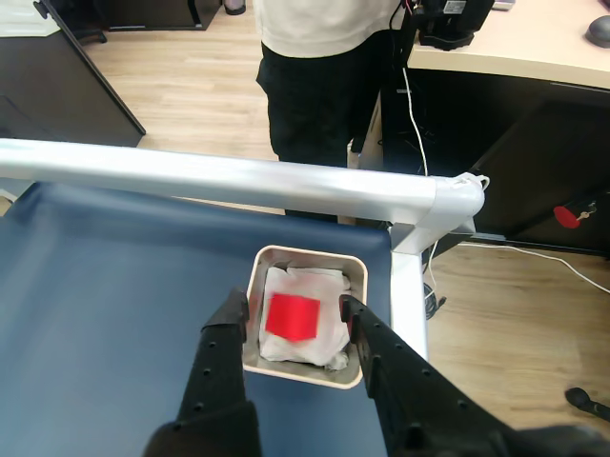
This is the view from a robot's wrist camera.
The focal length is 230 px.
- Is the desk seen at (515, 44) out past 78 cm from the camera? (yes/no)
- no
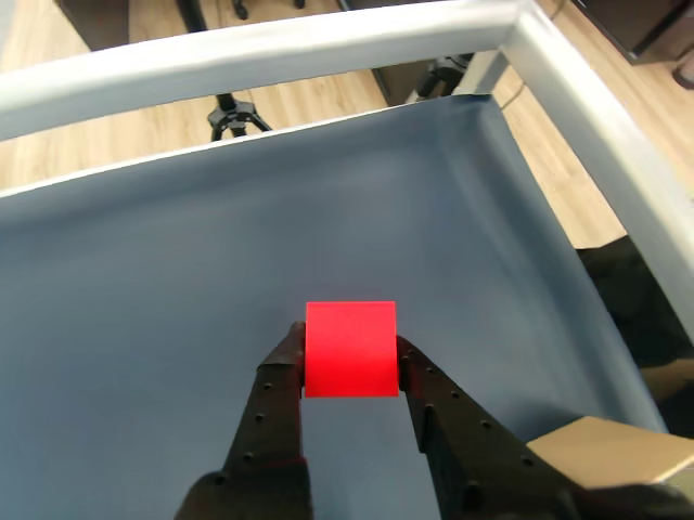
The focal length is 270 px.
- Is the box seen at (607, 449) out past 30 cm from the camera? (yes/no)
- no
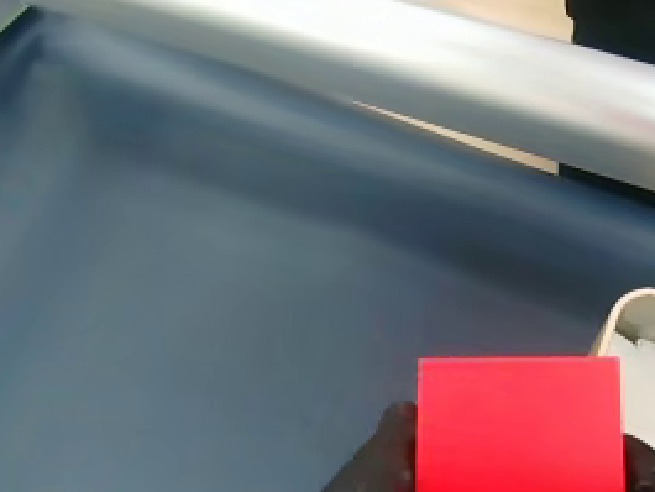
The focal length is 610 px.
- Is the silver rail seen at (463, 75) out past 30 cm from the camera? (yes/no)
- no
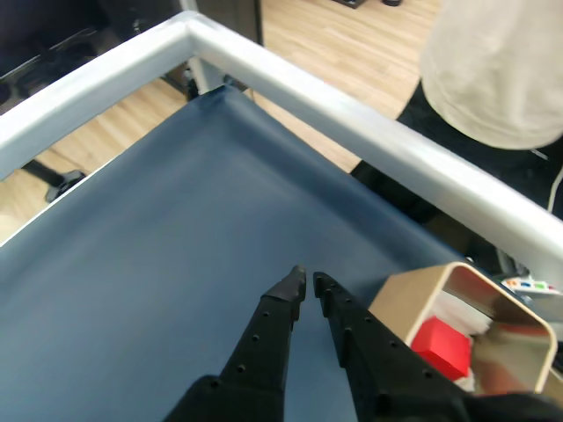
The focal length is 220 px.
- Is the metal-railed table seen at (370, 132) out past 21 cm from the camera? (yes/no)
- no
